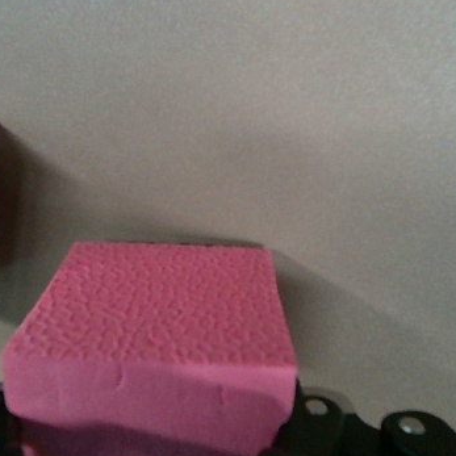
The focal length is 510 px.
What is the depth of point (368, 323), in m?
0.158
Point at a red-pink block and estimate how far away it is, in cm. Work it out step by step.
Pixel: (149, 339)
Edges: (25, 320), (294, 359)
Size in pixels = √((294 - 25)² + (359 - 320)²) = 272 px
Physical size ≈ 5.8 cm
Distance = focal length · physical size / size in pixels = 510 · 5.8 / 272 = 10.9 cm
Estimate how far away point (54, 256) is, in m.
0.176
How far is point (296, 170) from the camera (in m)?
0.151
